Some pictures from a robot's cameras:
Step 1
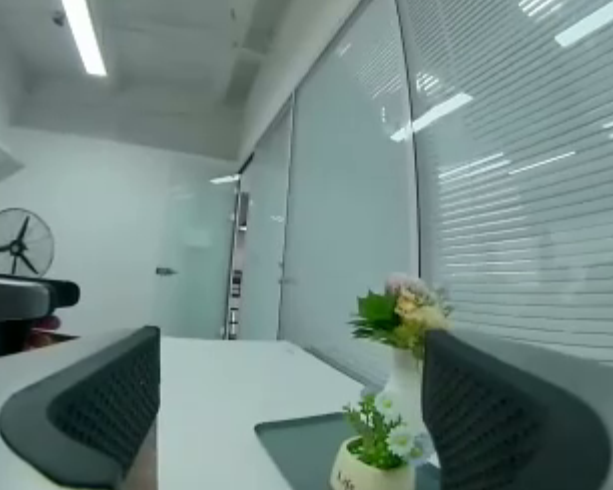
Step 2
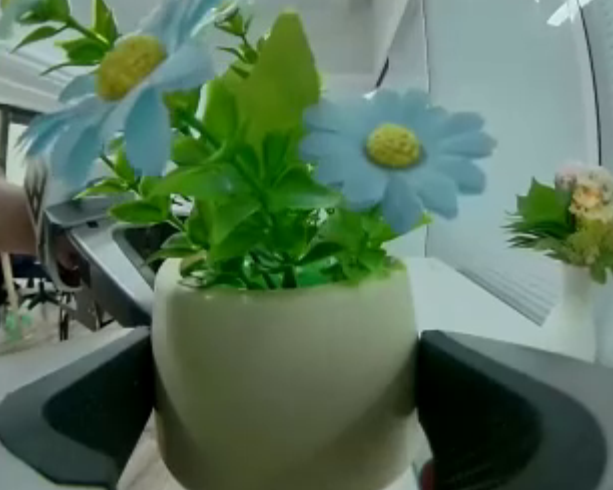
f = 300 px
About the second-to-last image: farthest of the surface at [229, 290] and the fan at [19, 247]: the surface at [229, 290]
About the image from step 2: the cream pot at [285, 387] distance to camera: 0.3 feet
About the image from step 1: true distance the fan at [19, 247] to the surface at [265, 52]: 9.7 feet
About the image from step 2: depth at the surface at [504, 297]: 2.8 feet
